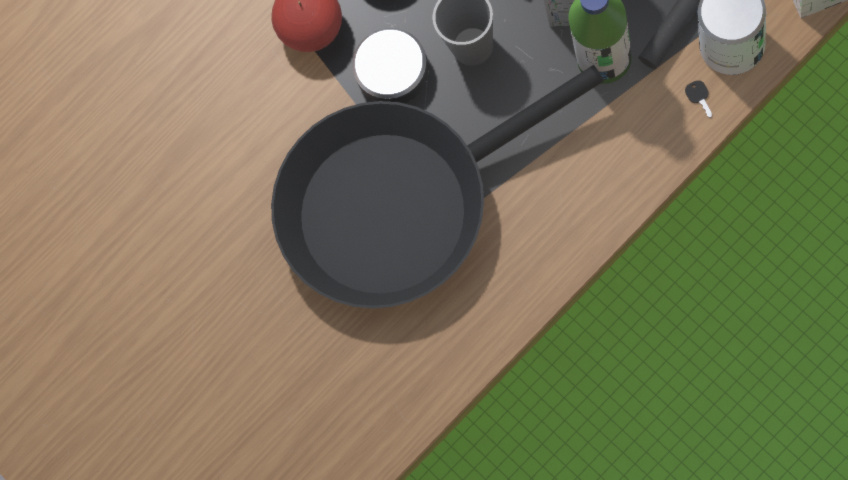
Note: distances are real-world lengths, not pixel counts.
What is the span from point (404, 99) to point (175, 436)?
0.460 metres

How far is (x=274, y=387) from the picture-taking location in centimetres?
260.3

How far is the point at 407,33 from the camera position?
2656mm

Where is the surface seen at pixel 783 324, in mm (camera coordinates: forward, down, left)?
(3316, 120, -512)

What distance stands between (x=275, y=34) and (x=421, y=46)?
0.597 feet

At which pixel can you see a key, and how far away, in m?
[698,94], 2.624 m

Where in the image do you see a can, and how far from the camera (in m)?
(732, 34), 2.524 m

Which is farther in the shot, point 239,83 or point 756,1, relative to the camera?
point 239,83

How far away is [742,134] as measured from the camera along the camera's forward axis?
339.7cm

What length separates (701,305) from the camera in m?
3.339

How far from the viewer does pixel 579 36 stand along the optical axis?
2.518 m

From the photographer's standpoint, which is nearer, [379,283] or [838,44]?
[379,283]

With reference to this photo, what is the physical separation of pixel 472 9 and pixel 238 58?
0.286 m

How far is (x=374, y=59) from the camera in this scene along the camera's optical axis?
2.651 meters

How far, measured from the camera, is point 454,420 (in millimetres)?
2568

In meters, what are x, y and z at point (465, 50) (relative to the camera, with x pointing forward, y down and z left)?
(2.600, -0.211, -0.046)

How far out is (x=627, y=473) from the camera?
3.290m

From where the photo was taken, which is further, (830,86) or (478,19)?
(830,86)

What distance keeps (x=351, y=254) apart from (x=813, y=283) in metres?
0.947
